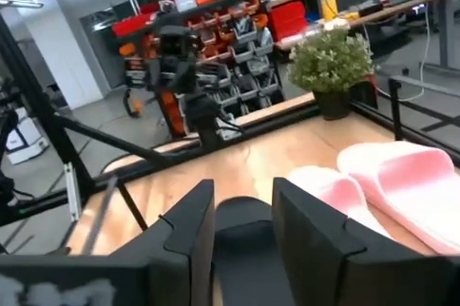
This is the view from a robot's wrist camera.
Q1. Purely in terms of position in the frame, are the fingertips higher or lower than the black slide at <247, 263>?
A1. higher

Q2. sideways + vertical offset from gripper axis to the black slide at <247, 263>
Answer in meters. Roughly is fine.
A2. 0.03 m to the right, 0.20 m down

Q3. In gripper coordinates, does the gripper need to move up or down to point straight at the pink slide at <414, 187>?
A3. down

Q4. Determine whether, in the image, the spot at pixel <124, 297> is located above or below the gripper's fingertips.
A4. below

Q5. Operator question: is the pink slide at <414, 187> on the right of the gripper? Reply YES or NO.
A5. YES

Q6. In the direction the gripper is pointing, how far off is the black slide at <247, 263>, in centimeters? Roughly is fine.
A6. 18 cm

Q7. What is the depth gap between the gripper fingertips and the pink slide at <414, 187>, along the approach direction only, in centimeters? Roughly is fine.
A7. 24 cm

